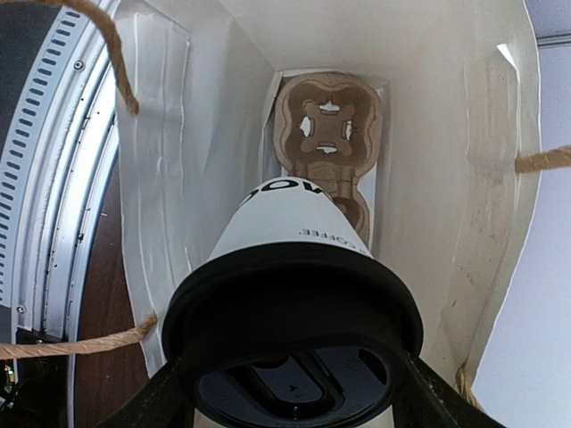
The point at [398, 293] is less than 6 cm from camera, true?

no

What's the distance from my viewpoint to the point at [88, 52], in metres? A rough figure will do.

0.23 m

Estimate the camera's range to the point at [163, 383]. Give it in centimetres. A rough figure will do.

7 cm

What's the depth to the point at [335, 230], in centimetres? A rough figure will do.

10 cm

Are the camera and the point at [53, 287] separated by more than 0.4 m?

no

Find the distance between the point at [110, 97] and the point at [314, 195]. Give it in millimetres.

242 mm

